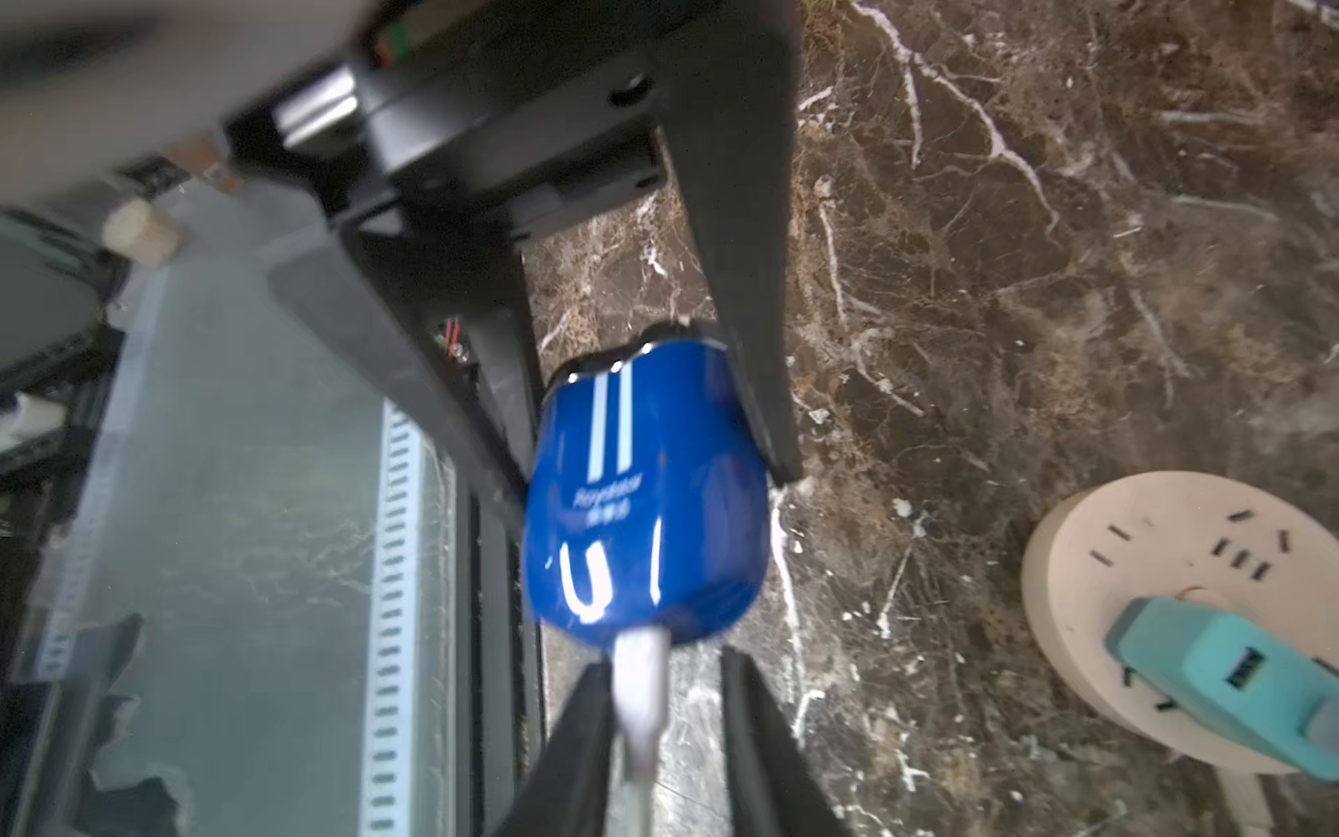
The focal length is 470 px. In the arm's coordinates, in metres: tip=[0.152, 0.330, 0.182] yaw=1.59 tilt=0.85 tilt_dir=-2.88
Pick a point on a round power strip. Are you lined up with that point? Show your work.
Round power strip: pixel (1164, 533)
Where the gripper would land if lowered vertically: (670, 683)
Gap right in the image ≈ 0.171 m
Gap up in the image ≈ 0.041 m
Image right, in the arm's axes = (cos(yaw), sin(yaw)) = (cos(1.59), sin(1.59)) = (-0.019, 1.000)
Image up, in the arm's axes = (-sin(yaw), cos(yaw)) = (-1.000, -0.019)
Move = gap right · image right + gap up · image up = 0.171 · (-0.019, 1.000) + 0.041 · (-1.000, -0.019) = (-0.044, 0.170) m
New position = tip + move = (0.152, 0.330) + (-0.044, 0.170) = (0.108, 0.500) m
Length of the move = √((-0.044)² + 0.170²) = 0.176 m
Lined up (within 0.02 m)? 0.176 ≥ 0.02, so no
